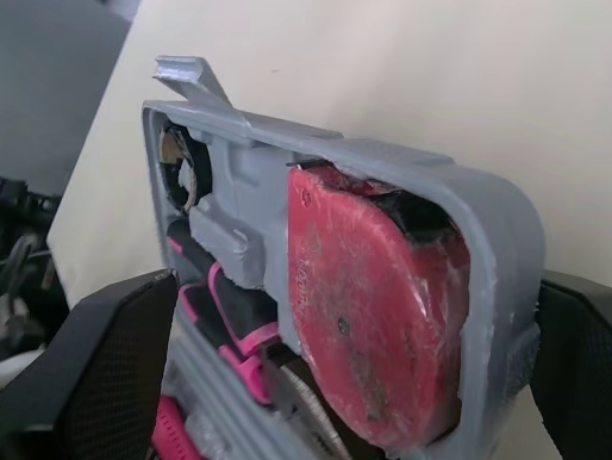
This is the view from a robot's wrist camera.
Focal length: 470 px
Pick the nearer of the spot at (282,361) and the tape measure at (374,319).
The tape measure at (374,319)
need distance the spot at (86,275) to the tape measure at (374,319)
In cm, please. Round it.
44 cm
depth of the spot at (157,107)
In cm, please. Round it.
18 cm
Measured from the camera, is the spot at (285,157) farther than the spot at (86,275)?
No
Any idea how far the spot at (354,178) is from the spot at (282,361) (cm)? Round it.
7 cm
